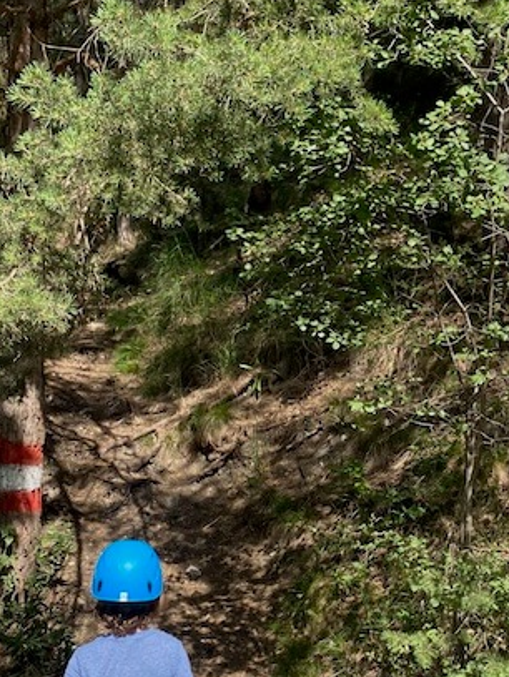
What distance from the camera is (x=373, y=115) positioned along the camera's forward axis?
17.6 ft

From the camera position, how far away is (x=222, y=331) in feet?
36.3

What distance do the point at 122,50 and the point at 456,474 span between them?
377 cm

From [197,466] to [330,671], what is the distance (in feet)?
12.1

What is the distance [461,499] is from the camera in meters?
6.35

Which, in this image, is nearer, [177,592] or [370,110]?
[370,110]

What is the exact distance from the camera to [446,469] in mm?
7076

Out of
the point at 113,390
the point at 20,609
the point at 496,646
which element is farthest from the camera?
the point at 113,390

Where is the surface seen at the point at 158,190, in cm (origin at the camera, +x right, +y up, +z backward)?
(-50, 78, -524)

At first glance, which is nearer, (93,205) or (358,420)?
(93,205)

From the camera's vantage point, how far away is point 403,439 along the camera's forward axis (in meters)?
7.83

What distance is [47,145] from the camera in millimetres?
5316

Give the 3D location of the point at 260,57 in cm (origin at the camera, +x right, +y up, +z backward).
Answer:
(4, 150, -526)

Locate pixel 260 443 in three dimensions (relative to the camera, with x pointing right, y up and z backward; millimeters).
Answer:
(60, -1034, -9366)

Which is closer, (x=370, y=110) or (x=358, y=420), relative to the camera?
(x=370, y=110)

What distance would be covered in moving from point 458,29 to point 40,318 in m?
2.79

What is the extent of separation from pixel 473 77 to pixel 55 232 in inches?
96.4

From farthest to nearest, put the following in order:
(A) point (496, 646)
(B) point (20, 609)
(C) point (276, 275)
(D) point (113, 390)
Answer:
(D) point (113, 390), (B) point (20, 609), (C) point (276, 275), (A) point (496, 646)

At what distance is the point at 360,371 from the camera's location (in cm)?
914

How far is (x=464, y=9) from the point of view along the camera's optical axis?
5.19 metres

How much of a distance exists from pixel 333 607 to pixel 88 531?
3003 millimetres

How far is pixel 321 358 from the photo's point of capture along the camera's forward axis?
9434 millimetres

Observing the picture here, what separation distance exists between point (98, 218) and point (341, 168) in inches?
56.2
